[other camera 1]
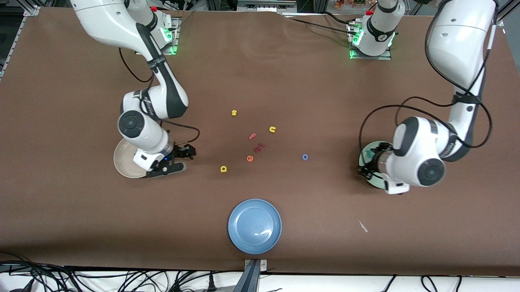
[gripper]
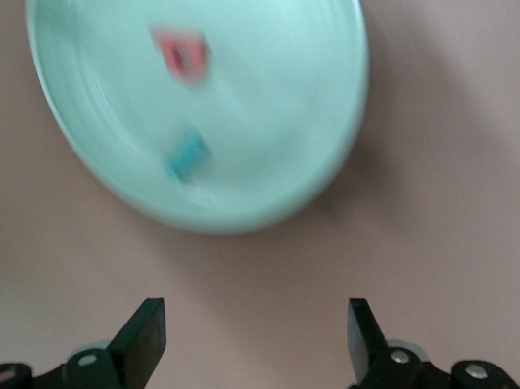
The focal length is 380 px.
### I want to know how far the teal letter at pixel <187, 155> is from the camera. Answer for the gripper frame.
The distance from the camera to the teal letter at pixel <187, 155> is 25.3 cm.

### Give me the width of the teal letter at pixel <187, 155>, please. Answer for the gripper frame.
The real-world width of the teal letter at pixel <187, 155> is close to 1.8 cm.

